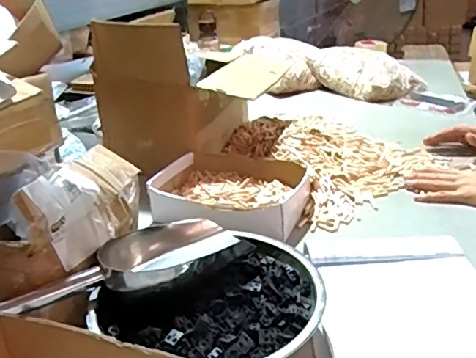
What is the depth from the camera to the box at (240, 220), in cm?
83.7
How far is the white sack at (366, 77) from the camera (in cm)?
149.2
